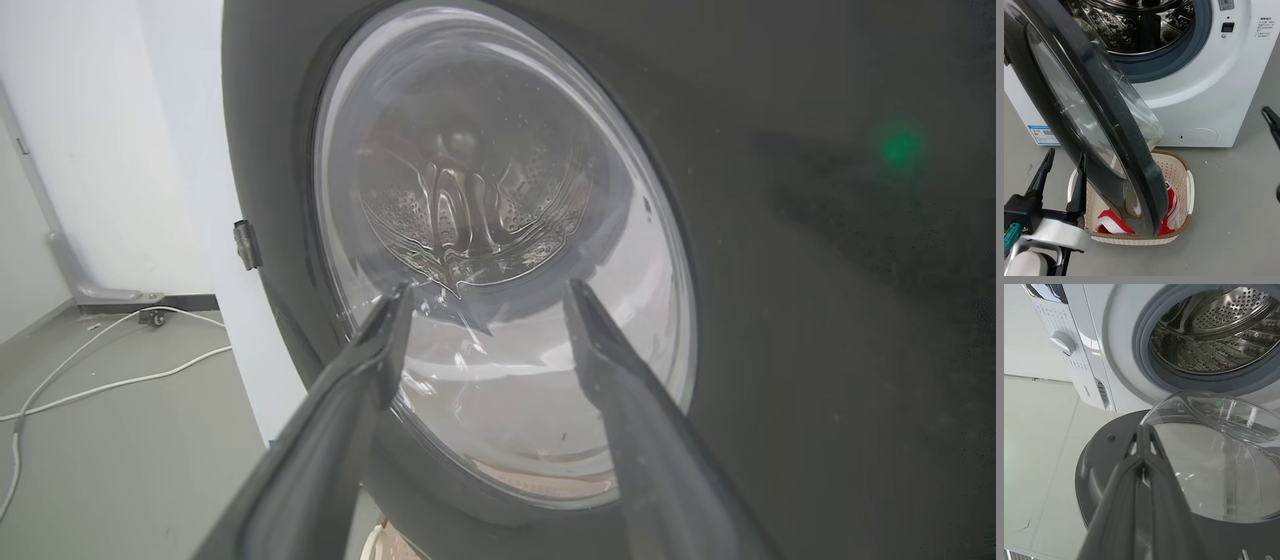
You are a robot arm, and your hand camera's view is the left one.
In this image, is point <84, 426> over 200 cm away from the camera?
no
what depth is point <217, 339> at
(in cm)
93.9 cm
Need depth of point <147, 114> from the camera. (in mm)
803 mm
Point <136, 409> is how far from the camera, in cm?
73.9 cm
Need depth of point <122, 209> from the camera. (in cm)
89.2 cm
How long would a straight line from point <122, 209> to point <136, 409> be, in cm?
48.8 cm
